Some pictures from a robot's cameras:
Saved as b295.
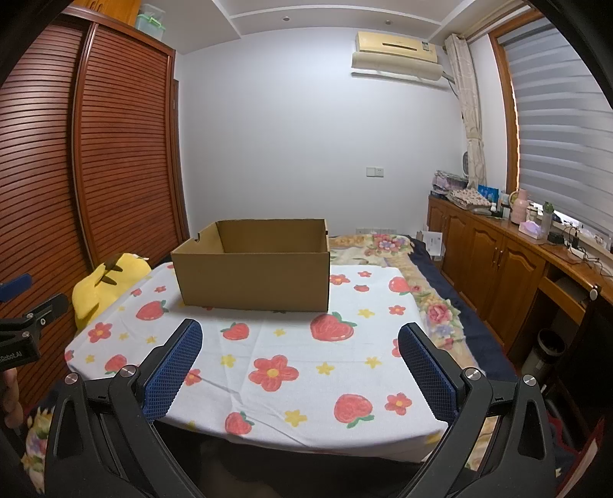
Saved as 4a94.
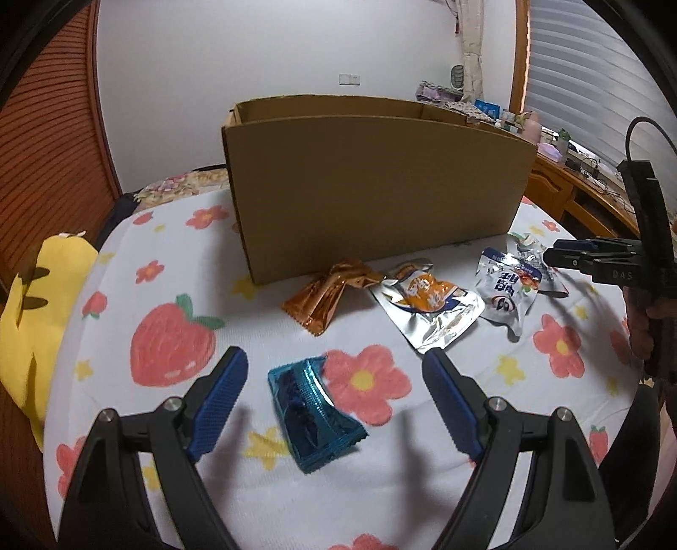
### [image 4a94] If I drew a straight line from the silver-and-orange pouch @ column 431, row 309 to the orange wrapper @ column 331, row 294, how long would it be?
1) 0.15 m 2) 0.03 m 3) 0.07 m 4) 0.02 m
3

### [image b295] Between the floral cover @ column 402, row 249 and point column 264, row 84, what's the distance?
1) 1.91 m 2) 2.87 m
1

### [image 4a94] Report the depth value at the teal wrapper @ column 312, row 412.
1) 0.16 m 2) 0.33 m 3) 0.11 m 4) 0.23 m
3

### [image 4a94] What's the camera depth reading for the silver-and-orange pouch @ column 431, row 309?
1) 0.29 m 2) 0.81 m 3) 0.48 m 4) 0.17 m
4

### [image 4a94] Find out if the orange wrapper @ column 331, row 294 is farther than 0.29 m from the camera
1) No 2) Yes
1

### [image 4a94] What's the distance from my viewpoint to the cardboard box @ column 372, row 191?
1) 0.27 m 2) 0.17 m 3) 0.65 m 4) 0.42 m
2

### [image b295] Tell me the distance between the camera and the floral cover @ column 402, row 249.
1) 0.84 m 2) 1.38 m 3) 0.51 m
2

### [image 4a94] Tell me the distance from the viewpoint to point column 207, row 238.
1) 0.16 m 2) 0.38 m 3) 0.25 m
3

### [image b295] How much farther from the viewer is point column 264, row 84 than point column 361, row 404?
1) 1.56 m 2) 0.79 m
1

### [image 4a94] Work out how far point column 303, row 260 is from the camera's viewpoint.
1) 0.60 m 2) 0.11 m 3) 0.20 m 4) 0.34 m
3

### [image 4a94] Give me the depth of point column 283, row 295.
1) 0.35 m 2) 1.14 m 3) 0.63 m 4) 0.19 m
4

